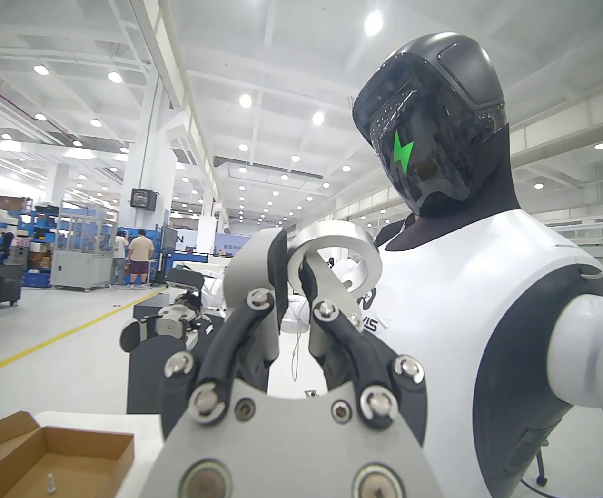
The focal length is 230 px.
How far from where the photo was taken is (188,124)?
5.394m

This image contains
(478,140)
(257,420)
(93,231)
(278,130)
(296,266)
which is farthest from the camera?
(278,130)

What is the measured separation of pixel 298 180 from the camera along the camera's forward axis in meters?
8.213

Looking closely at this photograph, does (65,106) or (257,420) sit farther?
(65,106)

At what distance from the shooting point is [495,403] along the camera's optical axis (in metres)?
0.184

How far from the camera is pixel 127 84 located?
4706 mm

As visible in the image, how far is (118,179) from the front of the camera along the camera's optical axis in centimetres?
664.1

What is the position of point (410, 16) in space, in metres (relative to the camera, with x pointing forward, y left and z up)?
(3.480, -1.772, 3.777)

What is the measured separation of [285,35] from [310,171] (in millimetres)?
4069

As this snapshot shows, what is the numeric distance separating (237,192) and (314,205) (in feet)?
9.666

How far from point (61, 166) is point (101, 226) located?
10.196 feet

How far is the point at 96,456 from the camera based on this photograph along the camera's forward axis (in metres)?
0.438

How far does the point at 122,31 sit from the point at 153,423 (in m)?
5.757

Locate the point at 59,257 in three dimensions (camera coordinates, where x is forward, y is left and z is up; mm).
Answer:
(4506, 5333, -178)

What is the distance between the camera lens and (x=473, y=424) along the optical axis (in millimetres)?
189

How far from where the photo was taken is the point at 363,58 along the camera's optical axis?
4.213m

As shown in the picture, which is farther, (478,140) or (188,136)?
(188,136)

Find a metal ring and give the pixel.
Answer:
(338, 233)
